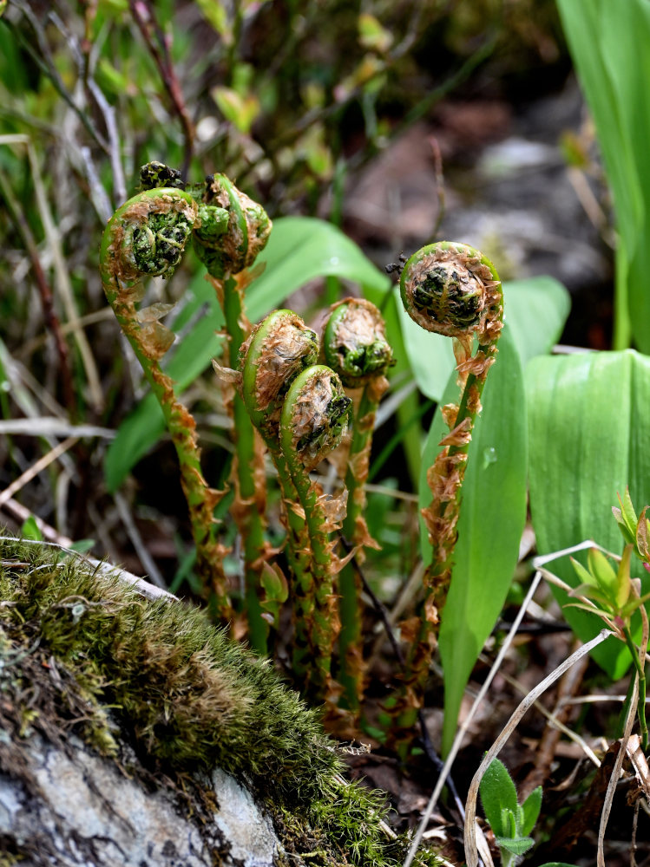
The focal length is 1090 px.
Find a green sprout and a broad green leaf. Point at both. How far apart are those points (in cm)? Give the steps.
Green sprout: pixel (227, 266), depth ≈ 26.8 cm
Broad green leaf: pixel (482, 520), depth ≈ 29.5 cm
Gap across the image ≈ 9.3 cm
Depth gap = 29.5 - 26.8 = 2.7 cm
Total distance = √(gap across the image² + depth gap²) = √(9.3² + 2.7²) = 9.7 cm
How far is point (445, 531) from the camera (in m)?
0.273
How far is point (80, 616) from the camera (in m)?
0.240
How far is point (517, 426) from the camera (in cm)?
28.6
